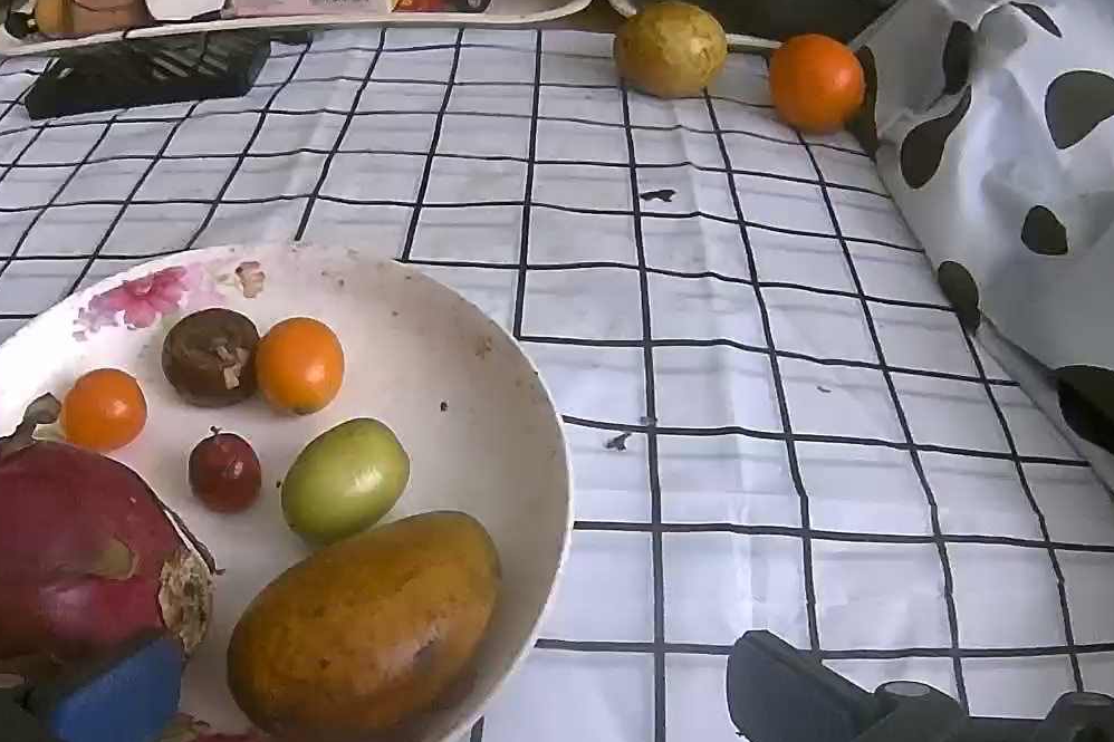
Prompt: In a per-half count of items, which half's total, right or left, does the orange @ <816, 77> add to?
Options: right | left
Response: right

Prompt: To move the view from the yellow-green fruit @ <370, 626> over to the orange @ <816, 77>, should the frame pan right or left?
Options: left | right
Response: right

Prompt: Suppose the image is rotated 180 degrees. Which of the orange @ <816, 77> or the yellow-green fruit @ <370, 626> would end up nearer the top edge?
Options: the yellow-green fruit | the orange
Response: the yellow-green fruit

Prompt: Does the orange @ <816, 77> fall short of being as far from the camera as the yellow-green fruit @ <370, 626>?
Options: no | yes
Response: no

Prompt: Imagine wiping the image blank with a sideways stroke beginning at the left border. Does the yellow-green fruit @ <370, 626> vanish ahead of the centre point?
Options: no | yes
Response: yes

